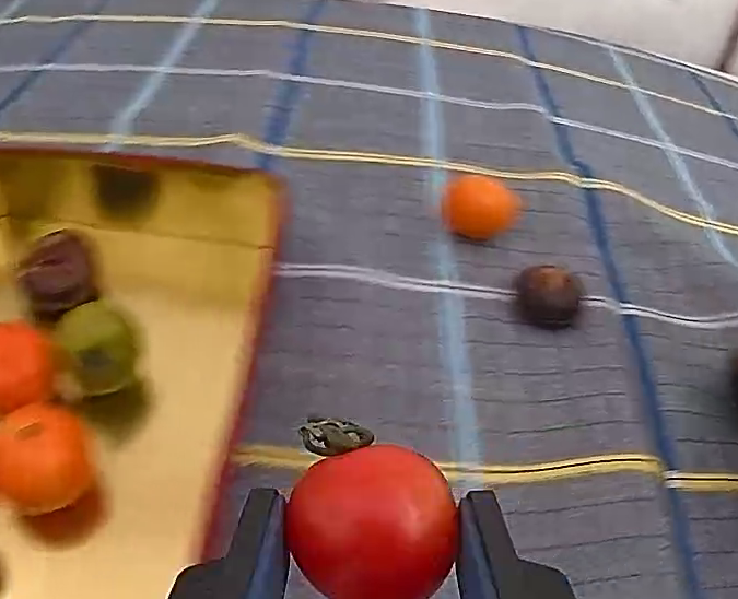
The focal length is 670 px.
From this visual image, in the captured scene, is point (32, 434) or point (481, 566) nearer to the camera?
point (481, 566)

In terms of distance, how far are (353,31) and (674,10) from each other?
1.553 feet

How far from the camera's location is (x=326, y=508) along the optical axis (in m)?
0.109

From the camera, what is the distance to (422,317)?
12.98 inches

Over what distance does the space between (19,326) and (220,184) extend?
0.390 ft

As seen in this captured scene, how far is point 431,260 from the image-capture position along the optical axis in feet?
1.186

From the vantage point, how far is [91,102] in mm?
441

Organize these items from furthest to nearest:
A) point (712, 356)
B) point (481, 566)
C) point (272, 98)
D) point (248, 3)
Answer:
point (248, 3)
point (272, 98)
point (712, 356)
point (481, 566)

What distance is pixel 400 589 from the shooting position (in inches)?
4.16

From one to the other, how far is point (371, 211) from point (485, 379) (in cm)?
12.9

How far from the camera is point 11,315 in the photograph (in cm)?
29.4

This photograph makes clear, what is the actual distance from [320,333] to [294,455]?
6.8 cm

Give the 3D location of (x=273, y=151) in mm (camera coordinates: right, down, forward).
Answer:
(-60, -94, 417)

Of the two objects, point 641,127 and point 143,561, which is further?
point 641,127

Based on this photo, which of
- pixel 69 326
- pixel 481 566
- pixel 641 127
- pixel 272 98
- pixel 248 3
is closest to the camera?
pixel 481 566

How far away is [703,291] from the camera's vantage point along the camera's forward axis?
0.380 m

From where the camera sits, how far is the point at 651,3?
0.762 m

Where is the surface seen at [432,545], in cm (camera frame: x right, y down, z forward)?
(1.1, 4.1, 10.7)

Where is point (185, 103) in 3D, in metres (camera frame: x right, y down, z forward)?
(-0.130, -0.140, 0.451)

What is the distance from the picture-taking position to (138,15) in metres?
0.566

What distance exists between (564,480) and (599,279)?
142mm

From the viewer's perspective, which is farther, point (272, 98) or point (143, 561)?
point (272, 98)

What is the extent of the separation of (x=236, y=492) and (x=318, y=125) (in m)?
0.280
